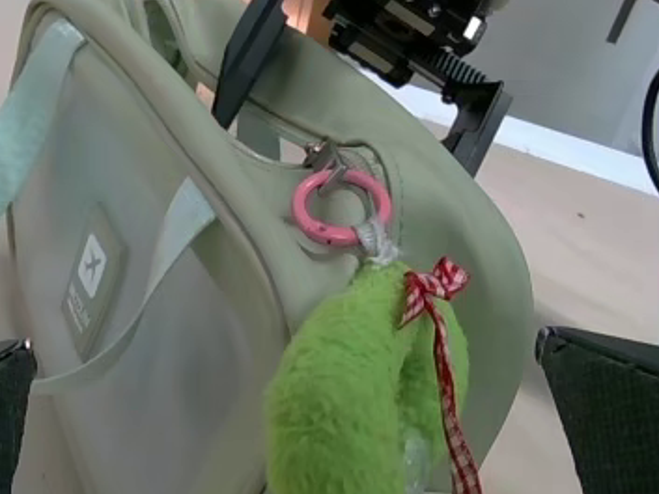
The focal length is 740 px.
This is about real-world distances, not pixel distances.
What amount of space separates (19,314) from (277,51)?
183mm

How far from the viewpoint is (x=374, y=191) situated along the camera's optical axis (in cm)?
17.7

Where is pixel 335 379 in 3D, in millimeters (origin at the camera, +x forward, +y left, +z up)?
(133, -1, -24)

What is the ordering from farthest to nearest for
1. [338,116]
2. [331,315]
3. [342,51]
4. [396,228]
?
[342,51] → [338,116] → [396,228] → [331,315]

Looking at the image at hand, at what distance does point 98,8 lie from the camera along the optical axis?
23.7 cm

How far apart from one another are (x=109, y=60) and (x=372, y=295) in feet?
0.437

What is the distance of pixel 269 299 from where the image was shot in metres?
0.158

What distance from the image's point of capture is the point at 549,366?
10.3cm

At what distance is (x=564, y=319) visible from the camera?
0.462m

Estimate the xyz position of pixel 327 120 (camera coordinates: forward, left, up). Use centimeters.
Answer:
(21.5, 0.1, 3.6)

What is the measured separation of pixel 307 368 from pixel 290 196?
5.4 cm

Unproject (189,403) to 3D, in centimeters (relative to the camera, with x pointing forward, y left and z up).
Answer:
(18.7, 3.6, -4.1)

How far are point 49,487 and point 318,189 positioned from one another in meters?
0.164

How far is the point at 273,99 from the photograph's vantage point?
0.761ft

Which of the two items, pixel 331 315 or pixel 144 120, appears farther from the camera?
pixel 144 120

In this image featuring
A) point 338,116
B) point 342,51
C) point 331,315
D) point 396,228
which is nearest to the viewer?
point 331,315

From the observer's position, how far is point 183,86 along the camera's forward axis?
200 millimetres

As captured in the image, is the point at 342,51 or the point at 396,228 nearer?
the point at 396,228

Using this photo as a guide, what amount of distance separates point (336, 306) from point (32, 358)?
2.58 inches

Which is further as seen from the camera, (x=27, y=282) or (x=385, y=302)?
(x=27, y=282)

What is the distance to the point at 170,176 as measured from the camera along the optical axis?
0.198 metres

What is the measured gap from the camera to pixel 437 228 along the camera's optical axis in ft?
0.602

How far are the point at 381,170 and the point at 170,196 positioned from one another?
0.186ft
